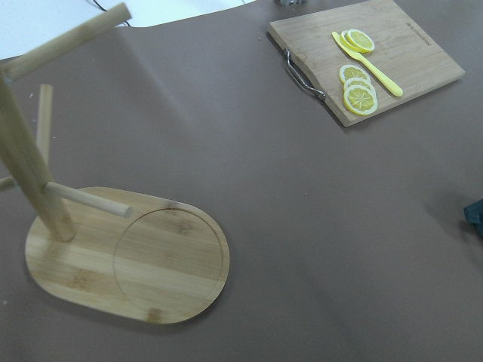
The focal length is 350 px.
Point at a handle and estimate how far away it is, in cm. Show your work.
Position in the image: (386, 81)
Edge pixels: (362, 56), (401, 95)
Apparent span = √((401 − 362)² + (95 − 56)²) = 55 px
Real span ≈ 9.8 cm
Distance from the camera = focal length × real span / apparent span = 350 × 9.8 / 55 = 62.4 cm
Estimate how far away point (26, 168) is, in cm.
25.1
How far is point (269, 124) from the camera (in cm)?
53.1
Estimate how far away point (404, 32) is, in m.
0.70
